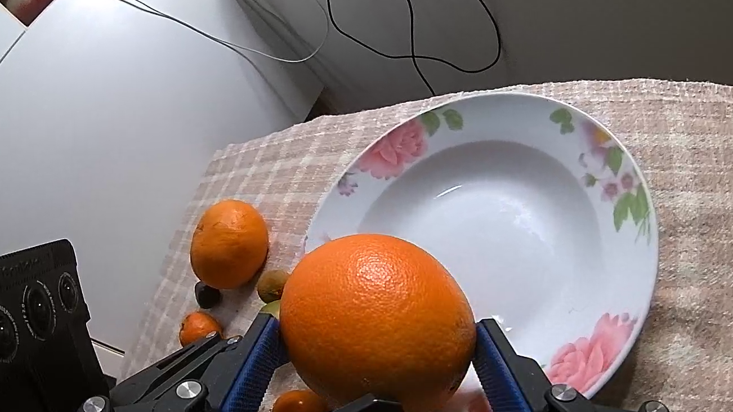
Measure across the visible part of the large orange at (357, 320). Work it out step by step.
Physical size ≈ 6.2 cm
Edges: (281, 308), (474, 339)
Size in pixels = √((474 − 281)² + (339 − 308)²) = 195 px
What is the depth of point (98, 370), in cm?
11.5
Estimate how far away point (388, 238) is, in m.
0.116
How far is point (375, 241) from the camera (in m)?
0.113
